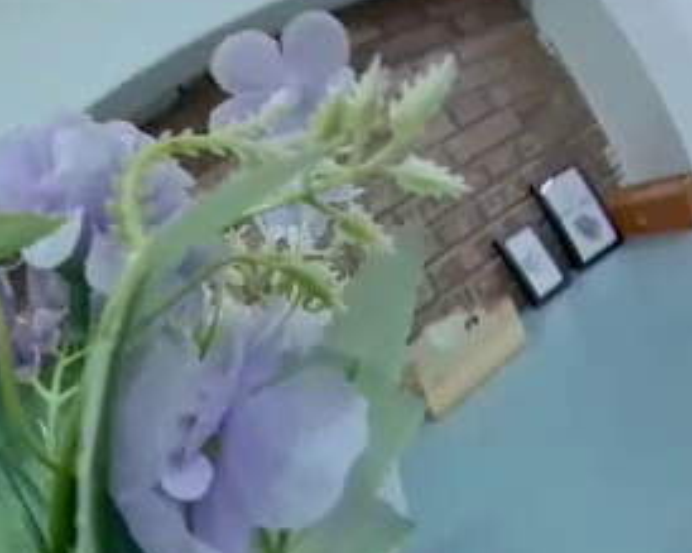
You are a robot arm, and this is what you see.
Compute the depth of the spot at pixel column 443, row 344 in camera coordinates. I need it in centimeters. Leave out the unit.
65.3
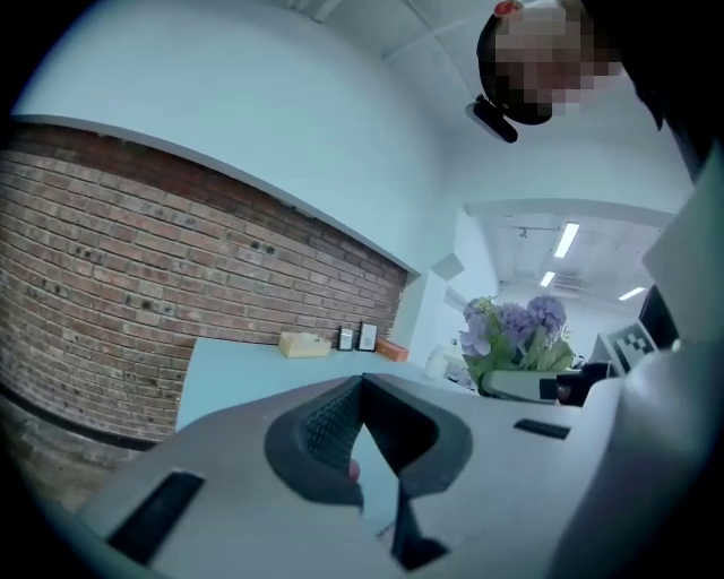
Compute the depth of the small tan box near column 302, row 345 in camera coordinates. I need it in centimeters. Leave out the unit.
73.9
